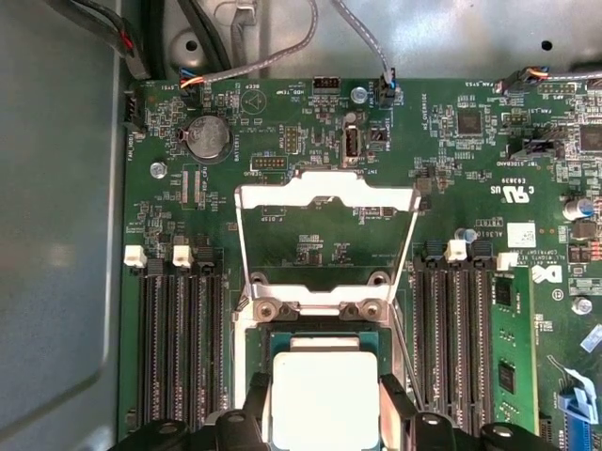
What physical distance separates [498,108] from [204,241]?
152mm

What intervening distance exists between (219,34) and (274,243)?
4.62 inches

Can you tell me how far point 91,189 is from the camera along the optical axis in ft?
0.502

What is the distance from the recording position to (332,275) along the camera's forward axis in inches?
6.72

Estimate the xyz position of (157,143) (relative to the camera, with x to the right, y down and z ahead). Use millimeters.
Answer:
(-68, -41, 176)

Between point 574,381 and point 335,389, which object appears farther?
point 574,381

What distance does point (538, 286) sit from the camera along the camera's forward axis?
0.170 m

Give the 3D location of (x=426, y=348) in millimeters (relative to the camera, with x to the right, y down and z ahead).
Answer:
(56, 53, 165)

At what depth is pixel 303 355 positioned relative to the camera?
0.147m

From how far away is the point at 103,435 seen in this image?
0.160 m

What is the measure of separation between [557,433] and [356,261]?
0.119m

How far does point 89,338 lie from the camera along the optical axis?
0.151m

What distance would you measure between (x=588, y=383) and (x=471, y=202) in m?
0.088

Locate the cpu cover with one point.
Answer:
(324, 193)

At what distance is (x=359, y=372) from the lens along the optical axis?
0.472 feet

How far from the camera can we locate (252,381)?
0.449 feet

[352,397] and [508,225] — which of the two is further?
[508,225]

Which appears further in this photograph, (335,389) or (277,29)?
(277,29)
